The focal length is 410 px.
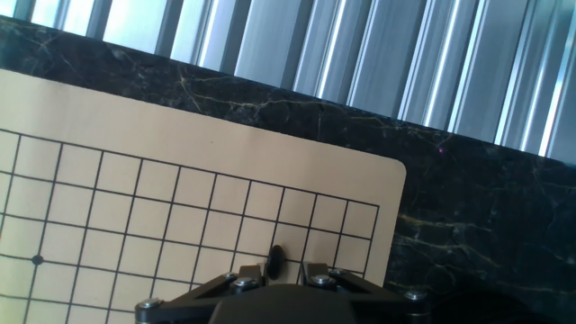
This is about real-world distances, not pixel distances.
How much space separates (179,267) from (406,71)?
0.20 m

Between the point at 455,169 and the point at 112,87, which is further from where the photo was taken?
the point at 455,169

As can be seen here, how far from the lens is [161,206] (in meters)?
0.25

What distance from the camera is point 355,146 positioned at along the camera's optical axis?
0.28 meters

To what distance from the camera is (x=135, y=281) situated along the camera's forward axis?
0.25 metres

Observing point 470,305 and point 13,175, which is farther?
point 470,305

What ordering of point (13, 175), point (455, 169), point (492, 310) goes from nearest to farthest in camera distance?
1. point (13, 175)
2. point (492, 310)
3. point (455, 169)

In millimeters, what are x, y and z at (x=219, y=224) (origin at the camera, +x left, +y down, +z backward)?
(46, 42, -260)

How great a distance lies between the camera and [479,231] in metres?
0.30

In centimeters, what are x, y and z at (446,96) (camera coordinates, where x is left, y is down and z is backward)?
(-11.1, -4.4, -28.9)

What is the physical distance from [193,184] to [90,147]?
6.4cm

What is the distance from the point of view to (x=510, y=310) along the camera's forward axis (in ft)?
0.86

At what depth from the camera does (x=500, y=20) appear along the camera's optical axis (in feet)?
0.97

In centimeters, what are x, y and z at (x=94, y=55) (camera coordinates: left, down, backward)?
(11.7, -6.1, -24.3)

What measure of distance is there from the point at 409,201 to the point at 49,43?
24.8cm

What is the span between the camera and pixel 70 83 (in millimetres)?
241

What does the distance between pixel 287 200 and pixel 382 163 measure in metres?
0.07

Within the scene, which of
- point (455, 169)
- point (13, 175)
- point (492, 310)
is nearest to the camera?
point (13, 175)

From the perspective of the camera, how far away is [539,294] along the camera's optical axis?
0.31 m

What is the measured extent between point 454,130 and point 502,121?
0.04 metres

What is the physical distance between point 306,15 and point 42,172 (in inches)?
7.41

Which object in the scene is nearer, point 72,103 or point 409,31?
point 72,103

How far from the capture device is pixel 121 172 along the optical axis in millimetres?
248
